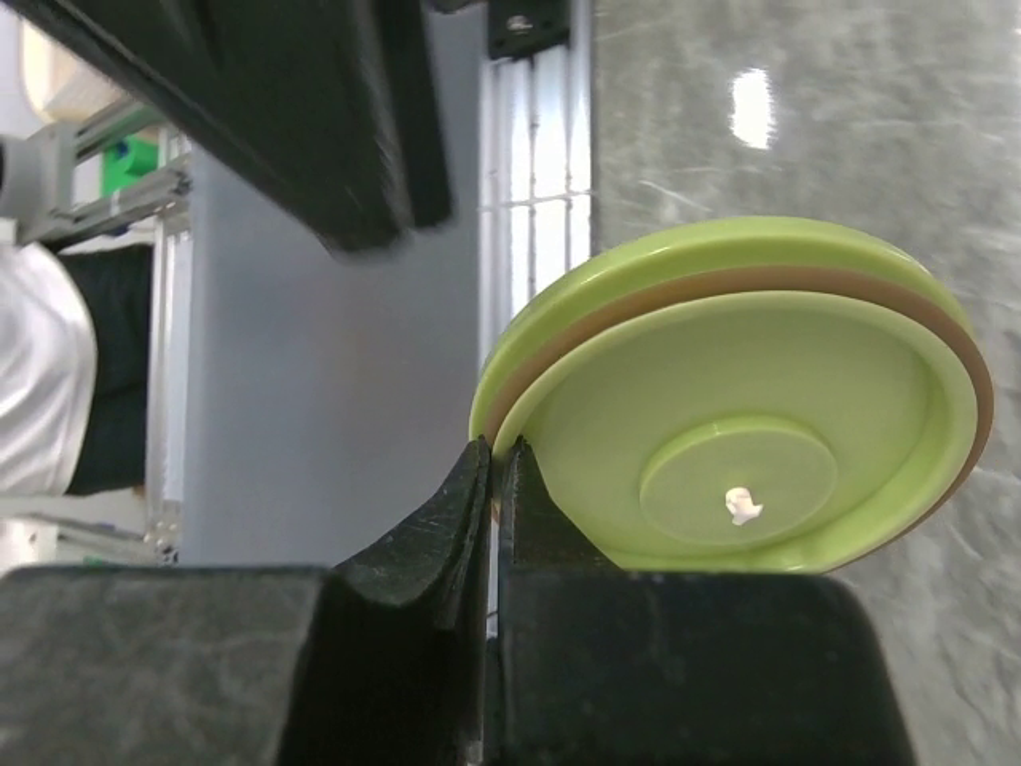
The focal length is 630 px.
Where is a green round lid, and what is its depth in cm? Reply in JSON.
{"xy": [774, 430], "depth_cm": 14.2}
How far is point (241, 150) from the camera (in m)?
0.094
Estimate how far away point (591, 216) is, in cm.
41.3
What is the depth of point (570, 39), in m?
0.430
